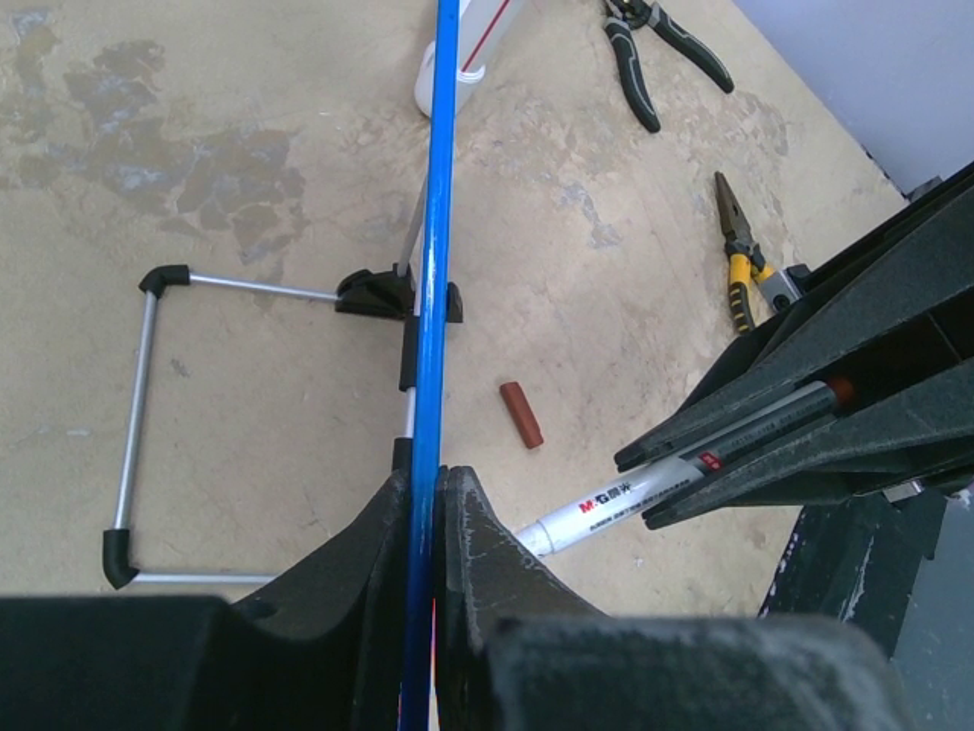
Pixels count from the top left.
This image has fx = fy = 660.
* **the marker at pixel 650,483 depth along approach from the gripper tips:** 0.008 m
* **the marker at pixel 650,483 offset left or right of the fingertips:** 0.054 m right
